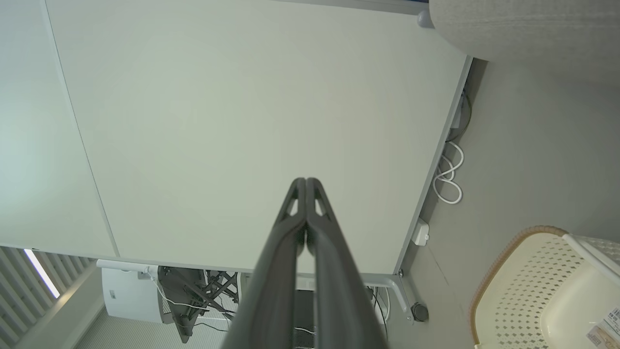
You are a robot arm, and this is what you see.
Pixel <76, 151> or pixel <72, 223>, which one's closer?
Pixel <76, 151>.
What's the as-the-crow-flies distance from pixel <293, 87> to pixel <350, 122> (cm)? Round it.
20 cm.
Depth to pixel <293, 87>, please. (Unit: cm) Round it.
67 cm.
